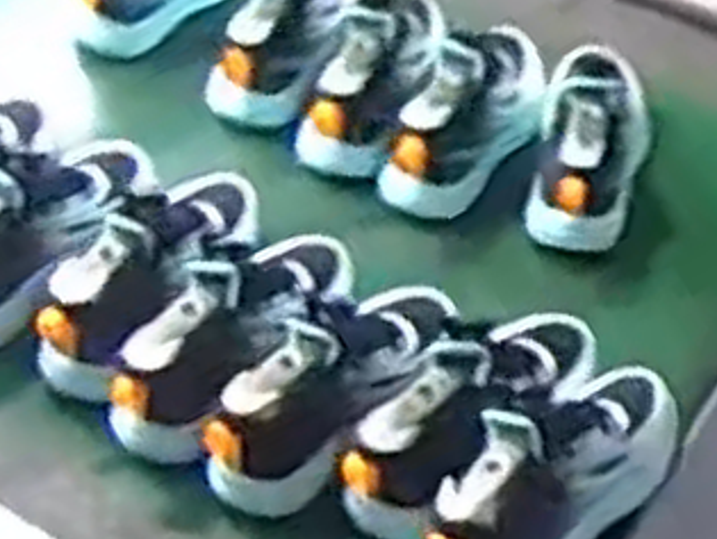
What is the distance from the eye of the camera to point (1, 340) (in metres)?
1.209

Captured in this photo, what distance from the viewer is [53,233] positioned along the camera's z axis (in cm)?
119.1

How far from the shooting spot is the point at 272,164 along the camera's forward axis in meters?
1.351

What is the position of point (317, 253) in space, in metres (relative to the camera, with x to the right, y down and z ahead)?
(-0.031, -0.012, 1.234)

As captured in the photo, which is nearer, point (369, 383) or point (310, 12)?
point (369, 383)

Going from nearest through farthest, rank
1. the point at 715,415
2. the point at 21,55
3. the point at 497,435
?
the point at 497,435 < the point at 715,415 < the point at 21,55

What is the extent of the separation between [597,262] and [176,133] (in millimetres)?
375

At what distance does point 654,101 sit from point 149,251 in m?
0.498

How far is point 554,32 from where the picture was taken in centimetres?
170.5

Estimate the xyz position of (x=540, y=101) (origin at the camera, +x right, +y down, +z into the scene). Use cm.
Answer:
(15.9, -14.7, 138.4)

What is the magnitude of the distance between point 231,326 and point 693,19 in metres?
0.657

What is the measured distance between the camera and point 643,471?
108.0 centimetres

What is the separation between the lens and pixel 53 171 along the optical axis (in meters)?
1.191

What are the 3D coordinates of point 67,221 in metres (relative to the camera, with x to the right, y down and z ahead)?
(-0.217, -0.036, 1.200)

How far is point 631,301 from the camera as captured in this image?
1268mm

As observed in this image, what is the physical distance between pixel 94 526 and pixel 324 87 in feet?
1.340

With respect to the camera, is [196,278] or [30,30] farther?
[30,30]

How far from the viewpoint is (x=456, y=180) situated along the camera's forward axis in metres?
1.316

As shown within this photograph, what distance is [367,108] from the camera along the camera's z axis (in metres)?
1.329

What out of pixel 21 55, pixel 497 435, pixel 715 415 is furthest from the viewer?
pixel 21 55

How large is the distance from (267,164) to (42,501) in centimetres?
37.2

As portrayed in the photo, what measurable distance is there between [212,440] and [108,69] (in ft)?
1.551
